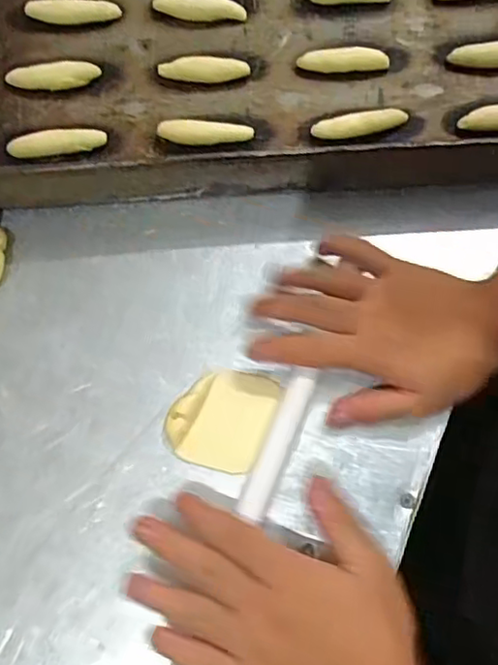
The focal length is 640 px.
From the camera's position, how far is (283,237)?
17.96 inches

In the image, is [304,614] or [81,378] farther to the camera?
[81,378]

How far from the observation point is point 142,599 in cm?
35.4

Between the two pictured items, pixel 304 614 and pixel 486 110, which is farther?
pixel 486 110

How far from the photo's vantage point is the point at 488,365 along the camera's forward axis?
0.381 m

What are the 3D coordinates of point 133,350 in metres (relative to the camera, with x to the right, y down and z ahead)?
(-0.078, 0.012, 0.433)

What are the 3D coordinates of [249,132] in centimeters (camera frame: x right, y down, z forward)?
(0.0, -14.8, 46.4)

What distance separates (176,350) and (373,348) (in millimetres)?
131

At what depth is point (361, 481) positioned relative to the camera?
404 mm

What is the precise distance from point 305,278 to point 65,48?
0.867 ft

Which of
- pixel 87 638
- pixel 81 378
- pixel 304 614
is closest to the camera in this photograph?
pixel 304 614

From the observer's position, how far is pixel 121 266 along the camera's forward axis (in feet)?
1.463

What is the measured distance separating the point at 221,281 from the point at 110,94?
0.177 m

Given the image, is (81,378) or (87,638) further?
(81,378)

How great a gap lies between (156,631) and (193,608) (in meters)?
0.023

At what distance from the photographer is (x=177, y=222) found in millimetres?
455

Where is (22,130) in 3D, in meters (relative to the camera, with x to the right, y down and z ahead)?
(-0.168, -0.151, 0.475)

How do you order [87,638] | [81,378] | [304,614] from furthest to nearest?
[81,378] → [87,638] → [304,614]

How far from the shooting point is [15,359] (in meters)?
0.432

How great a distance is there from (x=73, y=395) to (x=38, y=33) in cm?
28.5

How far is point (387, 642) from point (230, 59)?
15.85 inches

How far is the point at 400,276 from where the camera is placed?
40.8 cm

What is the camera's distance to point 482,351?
0.379m
